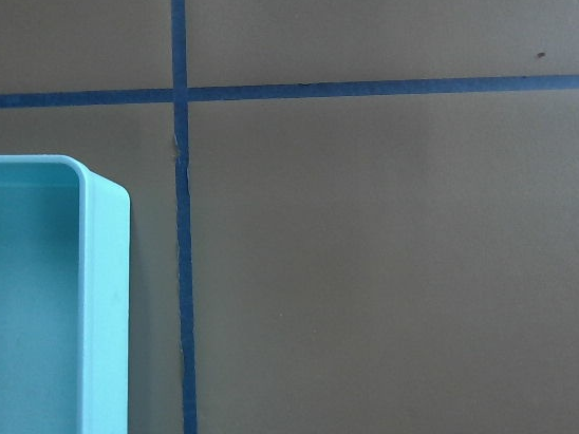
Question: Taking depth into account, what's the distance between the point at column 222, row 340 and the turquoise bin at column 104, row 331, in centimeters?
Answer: 9.4 centimeters

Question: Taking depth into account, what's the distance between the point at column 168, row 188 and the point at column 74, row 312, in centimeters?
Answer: 11.1 centimeters

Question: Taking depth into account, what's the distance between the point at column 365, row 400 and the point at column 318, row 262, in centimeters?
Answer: 10.5 centimeters

